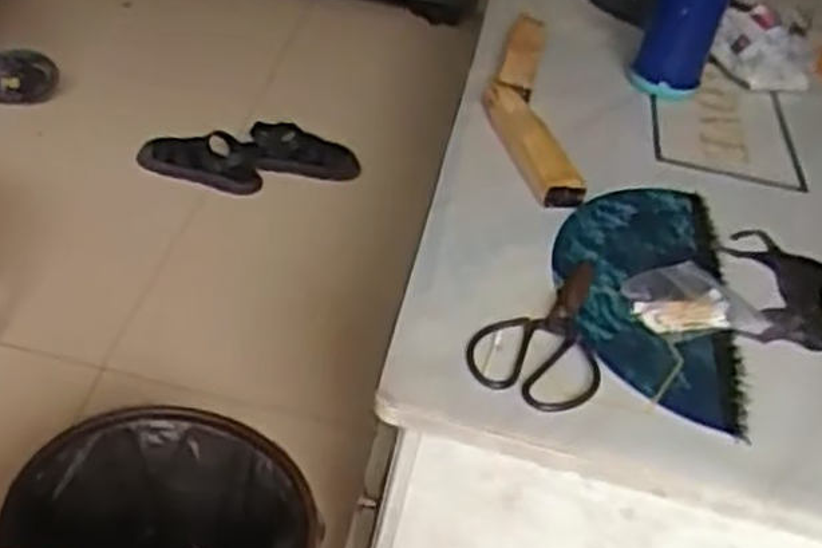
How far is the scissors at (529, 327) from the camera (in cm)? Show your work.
Edges: (576, 265), (576, 408)
Real size parallel to the image plane ~ 11.7 cm
Size in the image = 408 - 265 = 143 px
Focal length ~ 1000 px
Depth = focal length * real size / size in the image = 1000 * 11.7 / 143 = 81.8 cm
